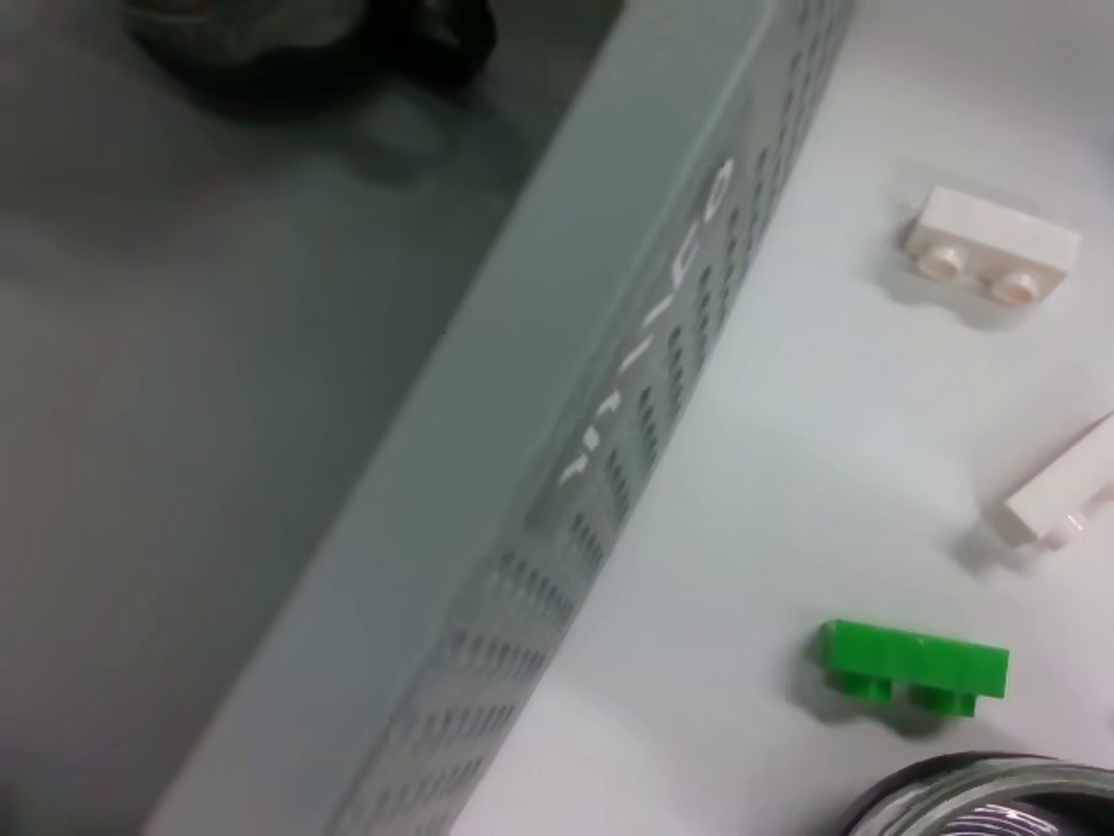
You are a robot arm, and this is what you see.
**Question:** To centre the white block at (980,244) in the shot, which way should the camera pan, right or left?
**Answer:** right

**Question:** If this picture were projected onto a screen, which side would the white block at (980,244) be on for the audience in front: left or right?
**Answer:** right

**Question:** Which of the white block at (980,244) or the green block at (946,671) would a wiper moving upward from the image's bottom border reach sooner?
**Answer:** the green block

